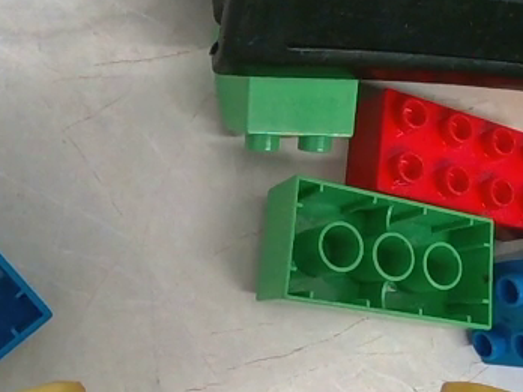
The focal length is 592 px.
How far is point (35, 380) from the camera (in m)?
0.139
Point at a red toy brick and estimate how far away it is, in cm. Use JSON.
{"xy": [456, 161], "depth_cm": 17.4}
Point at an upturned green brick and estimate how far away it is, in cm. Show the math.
Location: (380, 257)
Endpoints: (262, 235), (492, 267)
Size in the image = √((492 − 262)² + (267 − 235)²) = 232 px
Actual size ≈ 6.5 cm
Depth = focal length × actual size ÷ size in the image = 592 × 6.5 ÷ 232 = 16.6 cm
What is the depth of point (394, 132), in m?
0.168
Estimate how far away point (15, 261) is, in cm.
14.3
